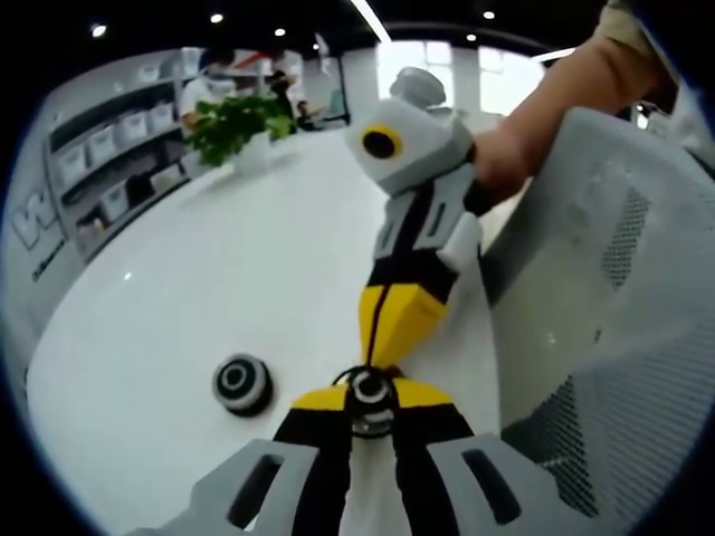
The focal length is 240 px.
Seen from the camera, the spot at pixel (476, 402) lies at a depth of 122 mm.
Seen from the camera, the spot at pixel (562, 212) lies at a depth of 144 mm.
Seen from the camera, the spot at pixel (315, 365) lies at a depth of 156 mm.
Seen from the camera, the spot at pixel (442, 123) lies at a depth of 117 mm.
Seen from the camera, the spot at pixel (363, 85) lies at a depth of 3552 mm.
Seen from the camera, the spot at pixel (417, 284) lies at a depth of 112 mm.
